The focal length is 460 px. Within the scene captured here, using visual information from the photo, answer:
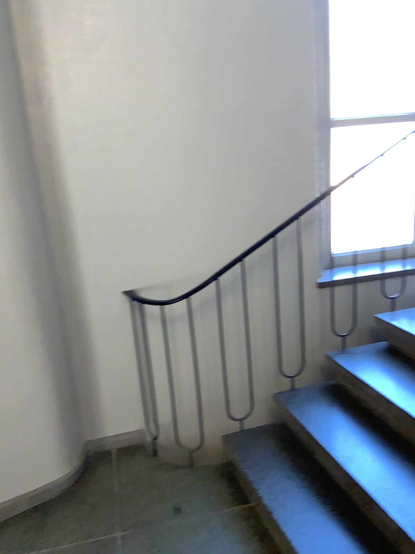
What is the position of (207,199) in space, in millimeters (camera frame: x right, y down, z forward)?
(5, -385, 2477)

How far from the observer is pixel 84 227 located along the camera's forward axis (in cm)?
236

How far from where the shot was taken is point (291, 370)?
2.81 metres

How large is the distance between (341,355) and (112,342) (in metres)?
1.26

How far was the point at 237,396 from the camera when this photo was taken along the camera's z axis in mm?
2777

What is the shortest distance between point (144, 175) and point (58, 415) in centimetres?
129

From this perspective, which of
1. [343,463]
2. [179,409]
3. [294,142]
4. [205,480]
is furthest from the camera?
[179,409]

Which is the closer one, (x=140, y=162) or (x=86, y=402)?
(x=140, y=162)

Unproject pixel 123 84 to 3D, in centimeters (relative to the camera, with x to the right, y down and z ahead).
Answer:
(-41, -91, 225)

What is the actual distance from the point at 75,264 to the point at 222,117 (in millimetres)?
1075

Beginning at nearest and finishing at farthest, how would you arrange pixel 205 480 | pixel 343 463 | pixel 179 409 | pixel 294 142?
pixel 343 463, pixel 205 480, pixel 294 142, pixel 179 409

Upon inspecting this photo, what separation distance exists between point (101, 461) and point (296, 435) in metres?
1.10

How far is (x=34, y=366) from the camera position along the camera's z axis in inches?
86.2

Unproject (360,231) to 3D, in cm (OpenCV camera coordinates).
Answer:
(100, -25, 299)

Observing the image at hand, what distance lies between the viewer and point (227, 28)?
2305 mm

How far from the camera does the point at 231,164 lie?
246 cm

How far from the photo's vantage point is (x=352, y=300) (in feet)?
9.28

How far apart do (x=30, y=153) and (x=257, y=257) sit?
4.24 ft

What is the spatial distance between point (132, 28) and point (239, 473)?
7.12 feet

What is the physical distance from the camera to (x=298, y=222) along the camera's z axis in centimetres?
262

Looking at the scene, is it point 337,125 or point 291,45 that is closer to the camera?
point 291,45

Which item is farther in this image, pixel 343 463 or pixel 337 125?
pixel 337 125

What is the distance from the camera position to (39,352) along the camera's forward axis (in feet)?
7.23
